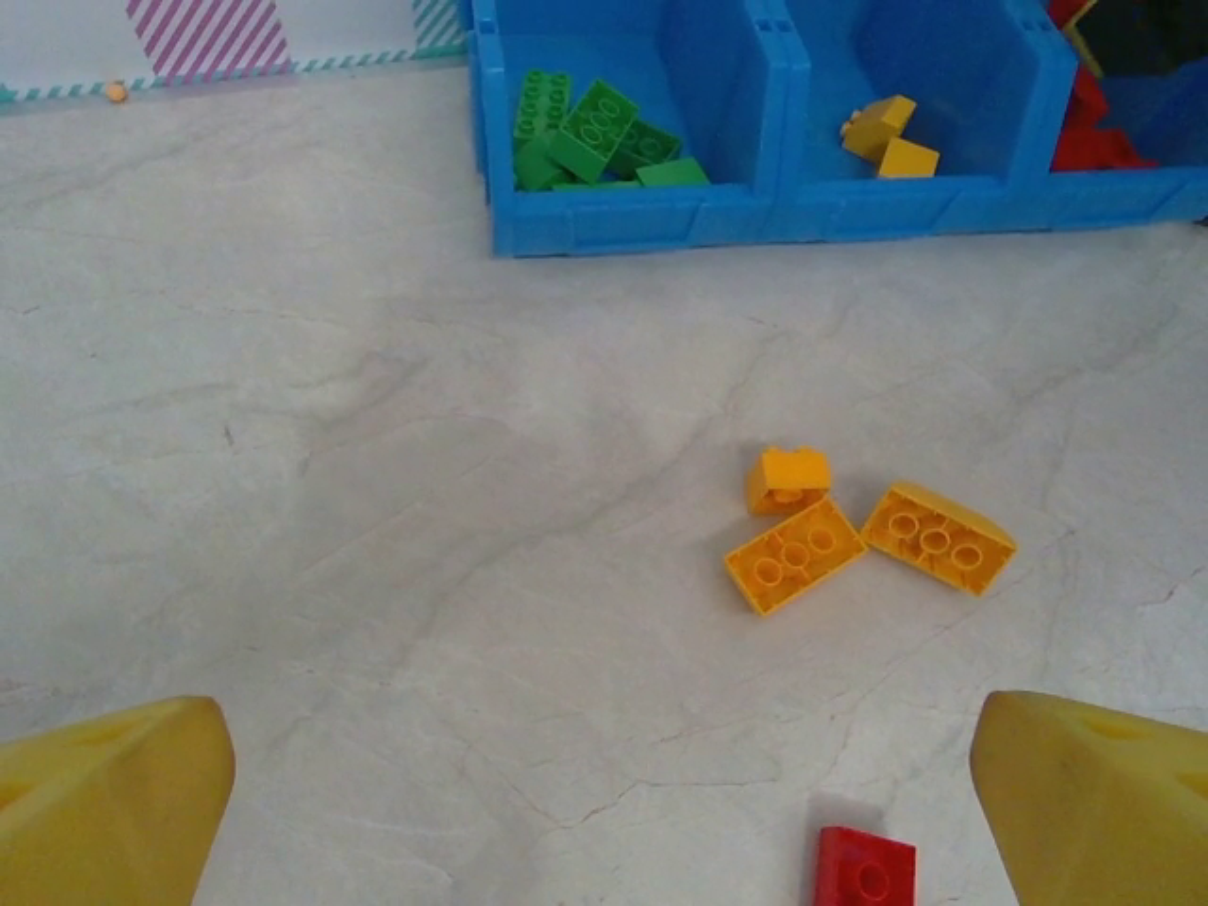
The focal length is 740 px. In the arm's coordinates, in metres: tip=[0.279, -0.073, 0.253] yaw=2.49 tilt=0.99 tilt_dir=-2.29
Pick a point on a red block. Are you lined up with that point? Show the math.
Red block: pixel (865, 869)
Where the gripper would land if it went straight down: (534, 842)
Gap right in the image: about 0.126 m
Gap up in the image: about -0.011 m
Image right, in the arm's axes = (cos(yaw), sin(yaw)) = (cos(2.49), sin(2.49)) = (-0.795, 0.606)
Image up, in the arm's axes = (-sin(yaw), cos(yaw)) = (-0.606, -0.795)
Move = gap right * image right + gap up * image up = 0.126 * (-0.795, 0.606) + (-0.011) * (-0.606, -0.795) = (-0.094, 0.085) m
New position = tip + move = (0.279, -0.073) + (-0.094, 0.085) = (0.185, 0.012) m
Length of the move = sqrt((-0.094)^2 + 0.085^2) = 0.127 m
Lined up (within 0.02 m)? 0.127 >= 0.02, so no
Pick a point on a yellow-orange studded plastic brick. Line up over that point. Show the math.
Yellow-orange studded plastic brick: pixel (916, 527)
Where the gripper would land if it went straight down: (534, 842)
Gap right in the image: about 0.175 m
Gap up in the image: about 0.131 m
Image right, in the arm's axes = (cos(yaw), sin(yaw)) = (cos(2.49), sin(2.49)) = (-0.795, 0.606)
Image up, in the arm's axes = (-sin(yaw), cos(yaw)) = (-0.606, -0.795)
Move = gap right * image right + gap up * image up = 0.175 * (-0.795, 0.606) + 0.131 * (-0.606, -0.795) = (-0.219, 0.002) m
New position = tip + move = (0.279, -0.073) + (-0.219, 0.002) = (0.060, -0.071) m
Length of the move = sqrt((-0.219)^2 + 0.002^2) = 0.219 m
Already lined up (within 0.02 m)? 0.219 >= 0.02, so no
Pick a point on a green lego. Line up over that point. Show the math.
Green lego: pixel (593, 131)
Where the gripper would land if it went straight down: (534, 842)
Gap right in the image: about 0.018 m
Gap up in the image: about 0.352 m
Image right, in the arm's axes = (cos(yaw), sin(yaw)) = (cos(2.49), sin(2.49)) = (-0.795, 0.606)
Image up, in the arm's axes = (-sin(yaw), cos(yaw)) = (-0.606, -0.795)
Move = gap right * image right + gap up * image up = 0.018 * (-0.795, 0.606) + 0.352 * (-0.606, -0.795) = (-0.228, -0.269) m
New position = tip + move = (0.279, -0.073) + (-0.228, -0.269) = (0.051, -0.342) m
Length of the move = sqrt((-0.228)^2 + (-0.269)^2) = 0.353 m
Already lined up (within 0.02 m)? 0.353 >= 0.02, so no
